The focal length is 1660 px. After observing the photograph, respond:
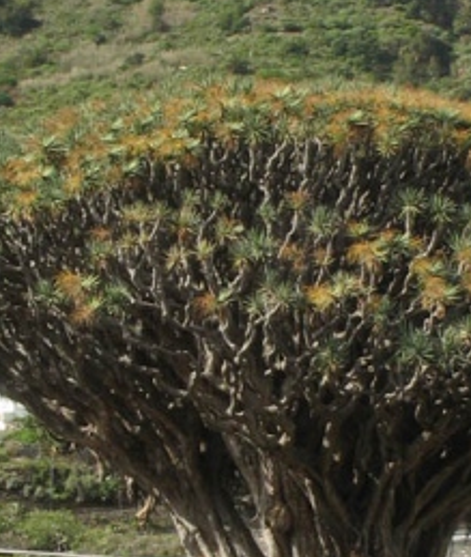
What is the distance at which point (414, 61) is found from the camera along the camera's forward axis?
71297 mm

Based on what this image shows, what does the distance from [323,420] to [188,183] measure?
7.79ft

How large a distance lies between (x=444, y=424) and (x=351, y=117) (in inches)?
109

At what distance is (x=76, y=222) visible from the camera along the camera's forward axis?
47.9ft

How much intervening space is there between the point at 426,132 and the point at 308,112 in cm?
105

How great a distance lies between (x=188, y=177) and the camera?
14591mm

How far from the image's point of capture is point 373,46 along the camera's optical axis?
74.0 metres

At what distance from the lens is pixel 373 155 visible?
1455 centimetres

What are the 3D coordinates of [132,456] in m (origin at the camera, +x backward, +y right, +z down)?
(-15.46, -0.96, 1.66)

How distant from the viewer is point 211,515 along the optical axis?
1524 centimetres

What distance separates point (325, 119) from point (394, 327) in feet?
6.67

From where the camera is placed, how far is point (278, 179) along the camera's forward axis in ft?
47.6

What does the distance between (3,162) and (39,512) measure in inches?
1043

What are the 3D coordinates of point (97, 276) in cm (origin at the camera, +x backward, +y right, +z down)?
(-1418, -116, -1)

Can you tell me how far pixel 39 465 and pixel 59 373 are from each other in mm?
29887

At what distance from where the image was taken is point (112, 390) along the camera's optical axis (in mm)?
14869

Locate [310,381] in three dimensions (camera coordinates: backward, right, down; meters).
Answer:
(-13.91, 0.63, 0.86)

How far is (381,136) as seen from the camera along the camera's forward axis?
14.4 metres
